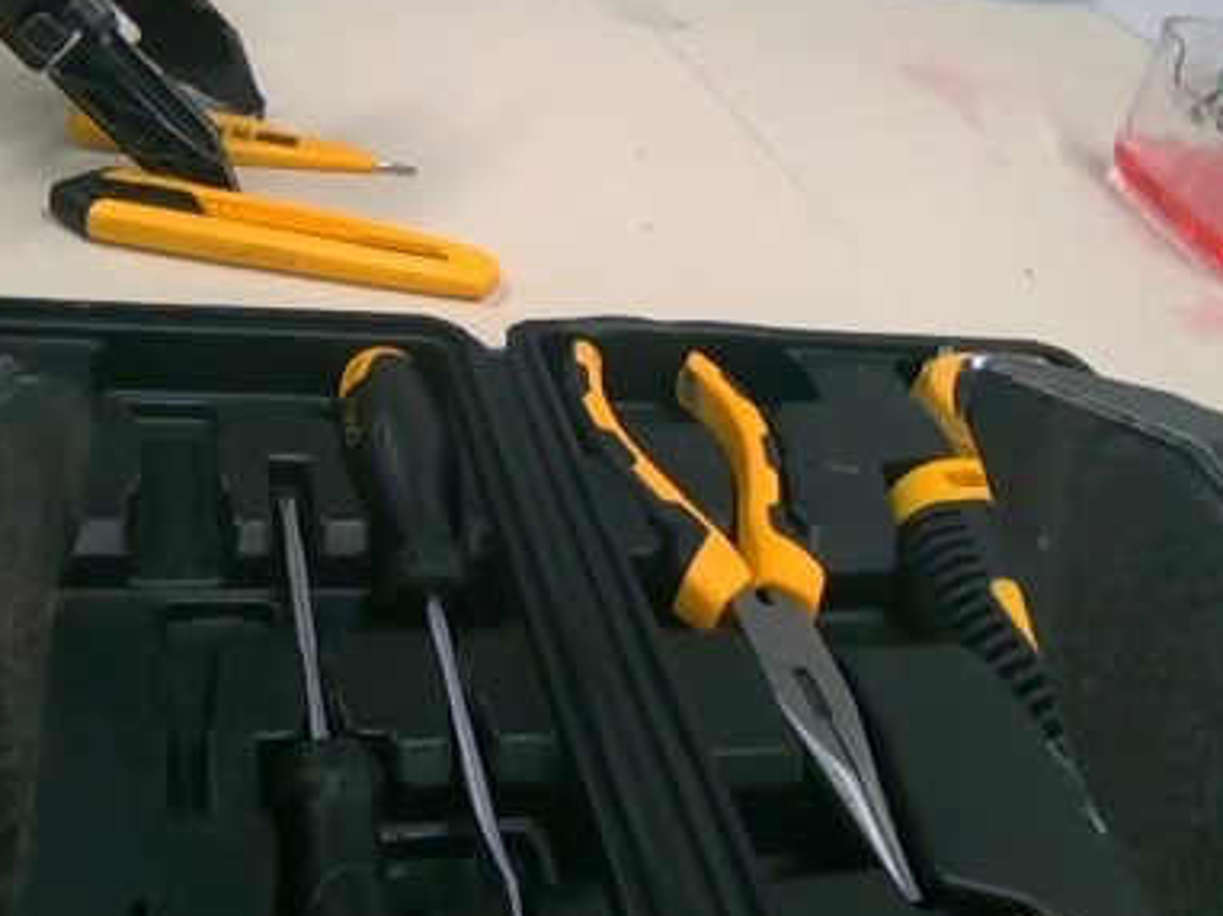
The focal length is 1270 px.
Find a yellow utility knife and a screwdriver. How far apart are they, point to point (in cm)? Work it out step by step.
Yellow utility knife: pixel (123, 206), depth ≈ 39.1 cm
Screwdriver: pixel (395, 437), depth ≈ 29.5 cm
Gap across the image ≈ 10.7 cm
Depth gap = 39.1 − 29.5 = 9.6 cm
Total distance = √(gap across the image² + depth gap²) = √(10.7² + 9.6²) = 14.4 cm
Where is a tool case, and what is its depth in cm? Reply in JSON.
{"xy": [709, 895], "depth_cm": 20.8}
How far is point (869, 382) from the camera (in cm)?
35.1
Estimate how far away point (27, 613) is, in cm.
8.5
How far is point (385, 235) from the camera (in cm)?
40.9
